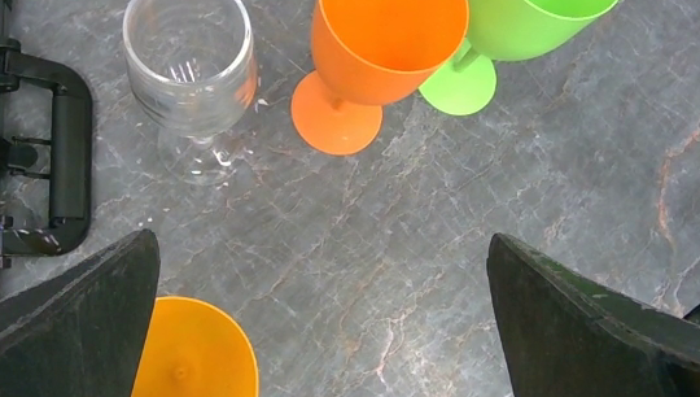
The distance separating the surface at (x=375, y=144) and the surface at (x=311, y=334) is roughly six inches.
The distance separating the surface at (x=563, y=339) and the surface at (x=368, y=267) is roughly thirteen inches.
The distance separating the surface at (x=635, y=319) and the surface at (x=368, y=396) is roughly fourteen inches.
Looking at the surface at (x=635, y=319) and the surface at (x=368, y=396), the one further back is the surface at (x=368, y=396).
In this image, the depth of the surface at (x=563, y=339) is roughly four inches.
